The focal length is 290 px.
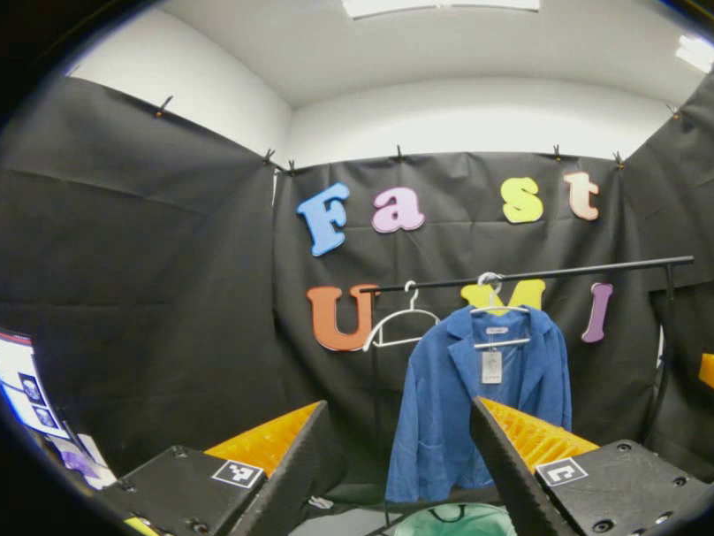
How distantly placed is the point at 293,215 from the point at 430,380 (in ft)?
3.284

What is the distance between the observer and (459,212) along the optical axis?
42.36 inches

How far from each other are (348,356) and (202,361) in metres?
0.576

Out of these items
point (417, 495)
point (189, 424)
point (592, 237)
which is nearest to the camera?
point (417, 495)

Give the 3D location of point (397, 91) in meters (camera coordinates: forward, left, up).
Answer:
(1.745, -0.233, 1.527)

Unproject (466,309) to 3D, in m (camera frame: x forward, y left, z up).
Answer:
(0.582, -0.239, -0.102)

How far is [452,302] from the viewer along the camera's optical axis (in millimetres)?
1012

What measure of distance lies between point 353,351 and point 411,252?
0.509m

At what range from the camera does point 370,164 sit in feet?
4.006

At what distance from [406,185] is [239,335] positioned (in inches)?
38.09

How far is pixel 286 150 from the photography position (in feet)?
6.590

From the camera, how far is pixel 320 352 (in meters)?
1.138

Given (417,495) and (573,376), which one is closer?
(417,495)

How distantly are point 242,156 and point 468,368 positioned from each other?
1251mm

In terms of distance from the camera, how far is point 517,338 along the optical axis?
1.881ft

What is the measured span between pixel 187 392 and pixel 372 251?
0.934 m

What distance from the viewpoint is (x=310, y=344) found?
1146mm

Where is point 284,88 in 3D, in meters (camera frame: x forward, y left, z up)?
(1.812, 0.668, 1.652)

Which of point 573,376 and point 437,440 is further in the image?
point 573,376

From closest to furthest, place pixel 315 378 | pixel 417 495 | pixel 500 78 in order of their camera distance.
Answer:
pixel 417 495 → pixel 315 378 → pixel 500 78

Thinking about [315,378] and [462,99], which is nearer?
[315,378]

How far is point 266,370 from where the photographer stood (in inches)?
40.90

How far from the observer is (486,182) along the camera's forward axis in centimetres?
105.4
